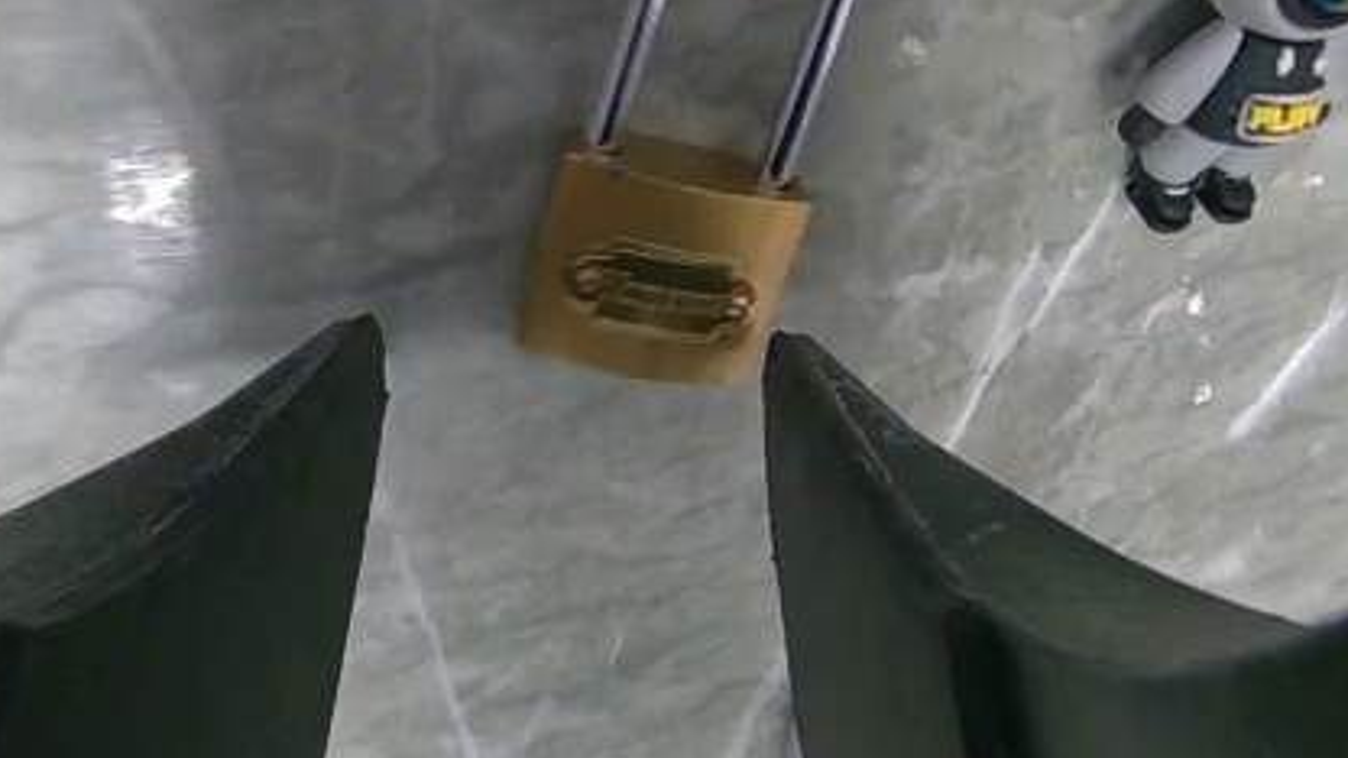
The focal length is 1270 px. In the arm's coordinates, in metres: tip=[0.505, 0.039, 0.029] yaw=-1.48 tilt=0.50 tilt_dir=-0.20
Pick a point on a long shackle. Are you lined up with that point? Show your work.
Long shackle: at (675, 267)
Where the gripper would land: (569, 333)
Error right in the picture ~ 0.013 m
Error up in the picture ~ 0.009 m
Picture right, in the arm's axes = (cos(yaw), sin(yaw)) = (cos(-1.48), sin(-1.48)) = (0.091, -0.996)
Picture up, in the arm's axes = (-sin(yaw), cos(yaw)) = (0.996, 0.091)
Move = error right * picture right + error up * picture up = 0.013 * (0.091, -0.996) + 0.009 * (0.996, 0.091) = (0.010, -0.012) m
Target = tip + move = (0.505, 0.039) + (0.010, -0.012) = (0.515, 0.027) m
Distance to move = sqrt(0.010**2 + (-0.012)**2) = 0.016 m
Lined up (within 0.02 m)? 0.016 < 0.02, so yes
